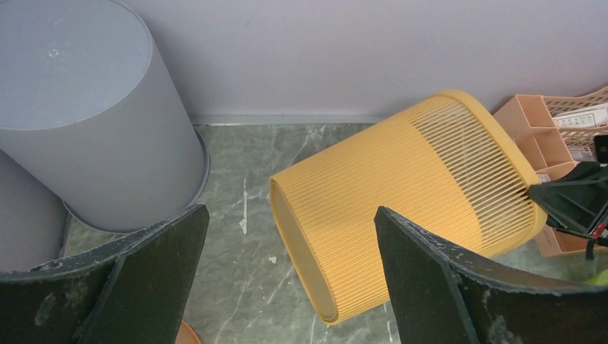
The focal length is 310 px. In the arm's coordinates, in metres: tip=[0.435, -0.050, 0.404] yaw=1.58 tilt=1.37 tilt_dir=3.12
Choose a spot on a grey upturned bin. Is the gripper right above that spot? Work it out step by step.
Grey upturned bin: at (86, 115)
Going straight down, the gripper lands at: (266, 298)
Error right in the picture ≈ -0.187 m
Error up in the picture ≈ 0.129 m
Picture right, in the arm's axes = (cos(yaw), sin(yaw)) = (cos(1.58), sin(1.58)) = (-0.009, 1.000)
Picture up, in the arm's axes = (-sin(yaw), cos(yaw)) = (-1.000, -0.009)
Move = error right * picture right + error up * picture up = -0.187 * (-0.009, 1.000) + 0.129 * (-1.000, -0.009) = (-0.127, -0.188) m
Target = tip + move = (0.435, -0.050) + (-0.127, -0.188) = (0.308, -0.238) m
Distance to move = sqrt((-0.127)^2 + (-0.188)^2) = 0.227 m
Lined up (within 0.02 m)? 0.227 >= 0.02, so no
